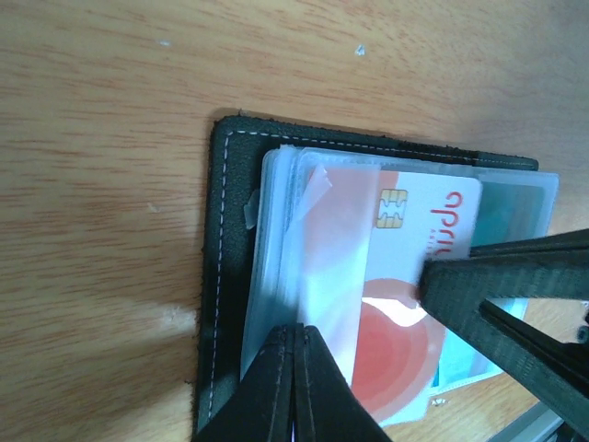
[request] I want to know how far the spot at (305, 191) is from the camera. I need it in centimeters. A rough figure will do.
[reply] It's 9 cm away.
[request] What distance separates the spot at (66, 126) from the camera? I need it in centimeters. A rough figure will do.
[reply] Maybe 6 cm.
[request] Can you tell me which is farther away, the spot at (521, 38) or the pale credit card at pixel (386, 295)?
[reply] The more distant is the spot at (521, 38).
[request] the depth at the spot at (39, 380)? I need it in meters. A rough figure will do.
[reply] Close to 0.07 m.
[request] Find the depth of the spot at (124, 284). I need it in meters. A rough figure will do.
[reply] Approximately 0.08 m.
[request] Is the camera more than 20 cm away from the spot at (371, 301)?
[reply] No
